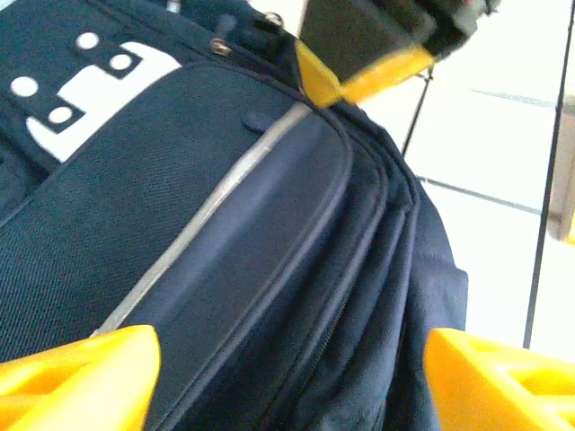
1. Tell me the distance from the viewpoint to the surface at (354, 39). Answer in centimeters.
about 16.8 cm
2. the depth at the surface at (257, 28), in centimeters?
about 27.9 cm
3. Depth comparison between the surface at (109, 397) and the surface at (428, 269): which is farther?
the surface at (428, 269)
